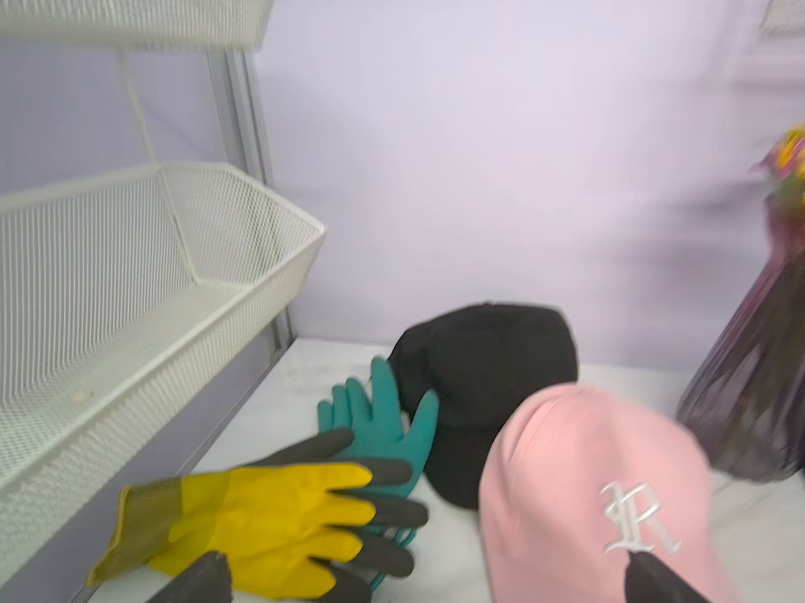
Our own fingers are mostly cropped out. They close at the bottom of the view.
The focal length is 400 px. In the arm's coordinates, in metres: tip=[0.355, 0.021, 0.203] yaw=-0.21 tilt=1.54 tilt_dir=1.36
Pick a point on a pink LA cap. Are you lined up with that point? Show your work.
Pink LA cap: at (596, 485)
Going straight down, the gripper lands: below the image
Offset right in the image ≈ 0.110 m
Offset up in the image ≈ 0.134 m
Image right, in the arm's axes = (cos(yaw), sin(yaw)) = (cos(-0.21), sin(-0.21)) = (0.978, -0.208)
Image up, in the arm's axes = (-sin(yaw), cos(yaw)) = (0.208, 0.978)
Move = offset right × image right + offset up × image up = 0.110 × (0.978, -0.208) + 0.134 × (0.208, 0.978) = (0.135, 0.108) m
Target = tip + move = (0.355, 0.021) + (0.135, 0.108) = (0.490, 0.129) m
Distance to move = √(0.135² + 0.108²) = 0.173 m
Lined up (within 0.02 m)? 0.173 ≥ 0.02, so no
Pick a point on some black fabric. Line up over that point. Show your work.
Black fabric: at (489, 352)
Going straight down, the gripper lands: below the image
Offset right in the image ≈ 0.055 m
Offset up in the image ≈ 0.274 m
Image right, in the arm's axes = (cos(yaw), sin(yaw)) = (cos(-0.21), sin(-0.21)) = (0.978, -0.208)
Image up, in the arm's axes = (-sin(yaw), cos(yaw)) = (0.208, 0.978)
Move = offset right × image right + offset up × image up = 0.055 × (0.978, -0.208) + 0.274 × (0.208, 0.978) = (0.111, 0.257) m
Target = tip + move = (0.355, 0.021) + (0.111, 0.257) = (0.466, 0.278) m
Distance to move = √(0.111² + 0.257²) = 0.280 m
Lined up to begin with (within 0.02 m)? 0.280 ≥ 0.02, so no
